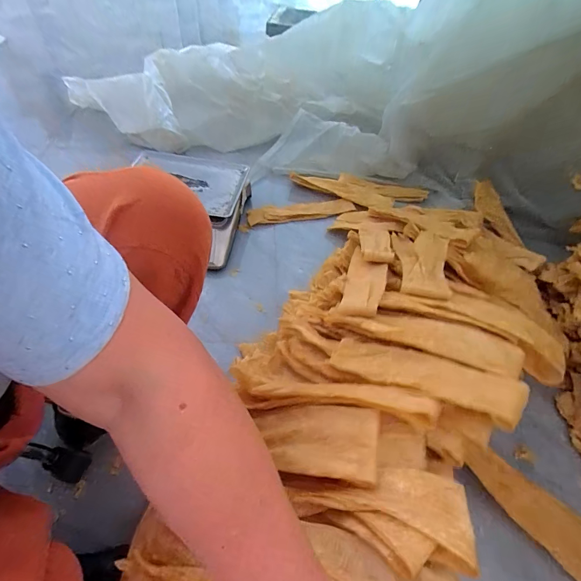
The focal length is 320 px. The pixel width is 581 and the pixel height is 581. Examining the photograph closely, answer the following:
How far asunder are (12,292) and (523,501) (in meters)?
0.752

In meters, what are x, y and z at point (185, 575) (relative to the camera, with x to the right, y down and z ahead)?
(-0.105, 0.287, 0.323)

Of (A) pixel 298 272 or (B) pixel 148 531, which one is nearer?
(B) pixel 148 531

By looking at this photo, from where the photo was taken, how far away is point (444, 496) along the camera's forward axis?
32.3 centimetres

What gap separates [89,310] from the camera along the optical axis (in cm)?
17.2

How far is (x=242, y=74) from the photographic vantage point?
120.4cm

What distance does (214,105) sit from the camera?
1.190 m

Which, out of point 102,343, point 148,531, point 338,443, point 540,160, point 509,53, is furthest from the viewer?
point 540,160

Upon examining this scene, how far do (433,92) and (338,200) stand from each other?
1.267ft

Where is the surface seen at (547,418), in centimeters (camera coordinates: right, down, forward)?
(54.0, 26.9, 67.5)

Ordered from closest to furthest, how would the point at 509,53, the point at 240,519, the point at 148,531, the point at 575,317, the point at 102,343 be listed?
the point at 102,343 < the point at 240,519 < the point at 148,531 < the point at 575,317 < the point at 509,53

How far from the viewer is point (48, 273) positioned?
0.517 ft

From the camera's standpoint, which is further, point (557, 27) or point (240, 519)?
point (557, 27)

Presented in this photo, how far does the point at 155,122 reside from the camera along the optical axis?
1084mm

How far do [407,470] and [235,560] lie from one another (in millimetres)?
216

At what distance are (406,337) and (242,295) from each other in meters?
0.441

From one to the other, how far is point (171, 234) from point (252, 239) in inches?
22.01

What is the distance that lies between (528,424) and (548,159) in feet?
2.524

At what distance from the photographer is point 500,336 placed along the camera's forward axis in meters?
0.464

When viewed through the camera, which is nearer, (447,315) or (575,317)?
(447,315)

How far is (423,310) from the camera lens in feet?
1.741

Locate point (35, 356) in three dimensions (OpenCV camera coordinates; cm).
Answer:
(-13.0, 3.4, 16.3)

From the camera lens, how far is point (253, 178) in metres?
1.178
